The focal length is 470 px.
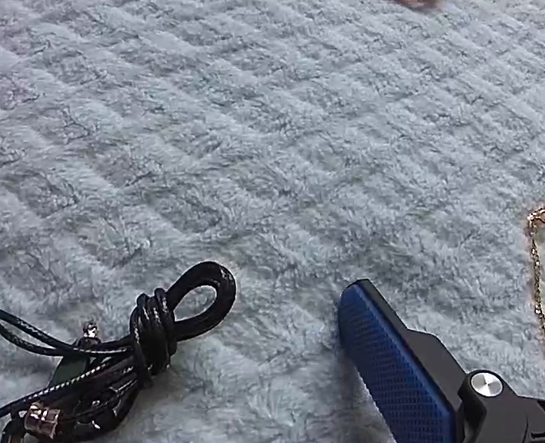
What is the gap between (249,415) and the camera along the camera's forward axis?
0.103 metres

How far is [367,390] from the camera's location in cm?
11.1

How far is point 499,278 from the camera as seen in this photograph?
5.14 inches

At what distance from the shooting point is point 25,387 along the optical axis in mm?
93

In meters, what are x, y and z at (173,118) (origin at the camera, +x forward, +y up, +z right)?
(0.131, 0.030, -0.028)

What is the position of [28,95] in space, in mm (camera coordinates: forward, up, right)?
(124, 37, -72)

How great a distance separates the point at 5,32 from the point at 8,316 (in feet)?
0.321

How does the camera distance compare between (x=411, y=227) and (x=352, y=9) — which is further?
(x=352, y=9)

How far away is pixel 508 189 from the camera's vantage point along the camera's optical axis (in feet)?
0.478

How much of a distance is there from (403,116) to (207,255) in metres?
0.080

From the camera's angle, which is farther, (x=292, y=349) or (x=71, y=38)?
(x=71, y=38)

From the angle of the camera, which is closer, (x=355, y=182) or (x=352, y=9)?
(x=355, y=182)

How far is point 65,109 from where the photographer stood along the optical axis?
0.407ft

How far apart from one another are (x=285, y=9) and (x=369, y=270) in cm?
9.8

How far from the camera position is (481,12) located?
0.616 ft

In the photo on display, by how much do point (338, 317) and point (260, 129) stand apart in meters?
0.057

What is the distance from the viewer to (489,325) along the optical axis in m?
0.124
